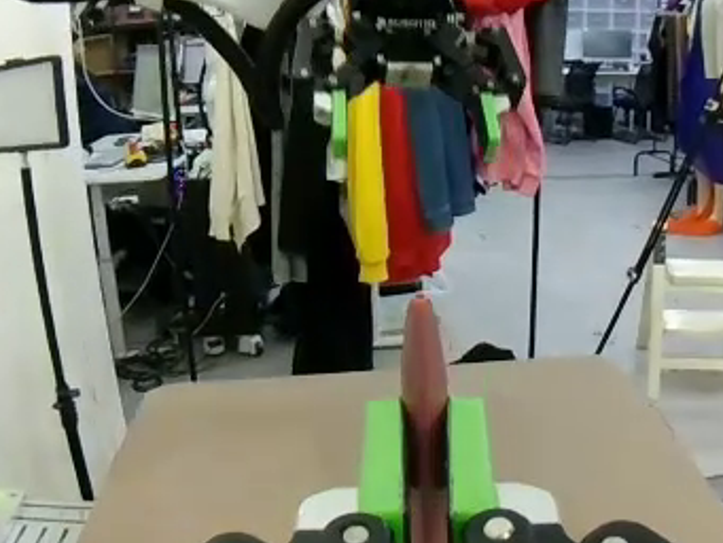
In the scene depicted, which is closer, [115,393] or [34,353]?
[34,353]

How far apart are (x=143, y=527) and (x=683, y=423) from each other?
2.206 metres

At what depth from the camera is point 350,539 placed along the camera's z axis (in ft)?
0.405

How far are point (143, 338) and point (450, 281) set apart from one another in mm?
1524

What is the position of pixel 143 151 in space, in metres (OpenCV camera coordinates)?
(-0.900, -0.484, 3.057)

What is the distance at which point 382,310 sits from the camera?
3.403 metres

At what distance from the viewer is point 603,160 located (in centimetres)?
580.2

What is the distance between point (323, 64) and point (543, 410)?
51.5 centimetres

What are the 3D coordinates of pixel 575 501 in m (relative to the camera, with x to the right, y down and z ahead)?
(0.198, 0.218, 0.684)

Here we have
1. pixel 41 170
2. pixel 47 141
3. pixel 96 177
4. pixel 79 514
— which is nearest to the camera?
pixel 79 514

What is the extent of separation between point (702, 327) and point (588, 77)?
3.532 meters

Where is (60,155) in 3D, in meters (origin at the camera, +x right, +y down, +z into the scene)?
(-0.771, -0.287, 1.852)

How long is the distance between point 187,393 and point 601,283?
10.208 feet

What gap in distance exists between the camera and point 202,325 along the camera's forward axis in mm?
3161

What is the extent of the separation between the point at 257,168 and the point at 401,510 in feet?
5.874

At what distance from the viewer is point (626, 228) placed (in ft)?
14.933

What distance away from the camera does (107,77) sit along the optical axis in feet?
17.519

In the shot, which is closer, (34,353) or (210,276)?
(34,353)

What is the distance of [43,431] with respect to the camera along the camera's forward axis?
186.6cm

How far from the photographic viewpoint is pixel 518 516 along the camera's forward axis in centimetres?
12.5

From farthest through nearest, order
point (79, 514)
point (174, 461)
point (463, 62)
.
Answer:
point (79, 514), point (174, 461), point (463, 62)

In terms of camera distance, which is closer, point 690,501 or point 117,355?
point 690,501

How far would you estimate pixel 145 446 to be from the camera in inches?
32.22
